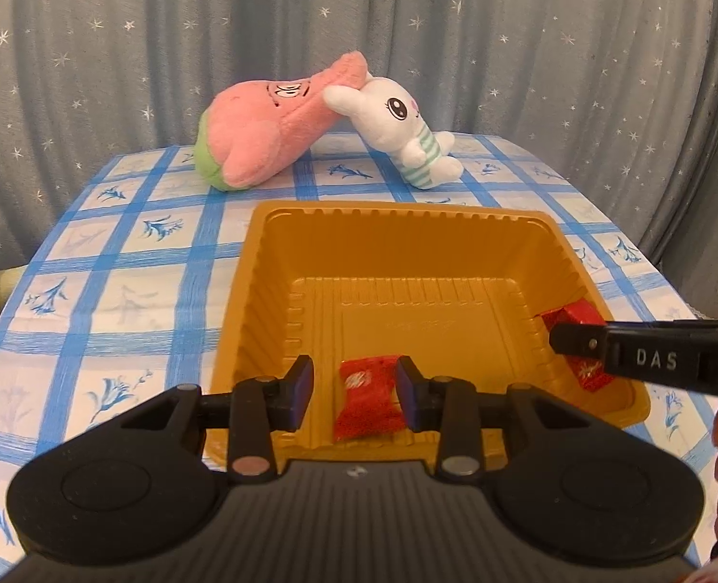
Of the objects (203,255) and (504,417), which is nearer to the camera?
(504,417)

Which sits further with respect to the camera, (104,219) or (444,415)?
(104,219)

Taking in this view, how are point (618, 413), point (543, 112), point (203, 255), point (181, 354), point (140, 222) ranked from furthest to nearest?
point (543, 112)
point (140, 222)
point (203, 255)
point (181, 354)
point (618, 413)

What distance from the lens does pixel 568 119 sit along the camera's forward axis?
0.680 meters

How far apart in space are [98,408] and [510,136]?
89.3 centimetres

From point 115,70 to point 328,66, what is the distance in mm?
397

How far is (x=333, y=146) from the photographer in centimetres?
55.3

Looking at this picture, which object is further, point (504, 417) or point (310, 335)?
point (310, 335)

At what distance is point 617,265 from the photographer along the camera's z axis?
1.222ft

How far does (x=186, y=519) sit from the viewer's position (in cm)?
4.4

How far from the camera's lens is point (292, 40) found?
525 millimetres

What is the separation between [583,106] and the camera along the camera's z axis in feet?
2.151

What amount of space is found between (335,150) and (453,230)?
12.47 inches

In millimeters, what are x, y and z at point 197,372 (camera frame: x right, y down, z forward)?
(-122, 62, 247)

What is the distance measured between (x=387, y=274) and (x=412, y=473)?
0.269 m

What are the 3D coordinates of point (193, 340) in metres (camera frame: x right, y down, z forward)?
(-0.133, 0.041, 0.266)

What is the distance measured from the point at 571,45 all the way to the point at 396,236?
706 millimetres

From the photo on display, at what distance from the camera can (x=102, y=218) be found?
0.376m

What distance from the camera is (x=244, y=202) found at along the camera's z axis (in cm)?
41.4

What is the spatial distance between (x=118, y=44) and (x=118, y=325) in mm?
526

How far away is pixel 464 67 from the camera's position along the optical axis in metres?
0.611

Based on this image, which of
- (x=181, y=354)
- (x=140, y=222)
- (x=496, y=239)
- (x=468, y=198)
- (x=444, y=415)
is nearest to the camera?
(x=444, y=415)

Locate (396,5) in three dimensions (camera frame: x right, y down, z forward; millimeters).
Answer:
(70, -510, 489)
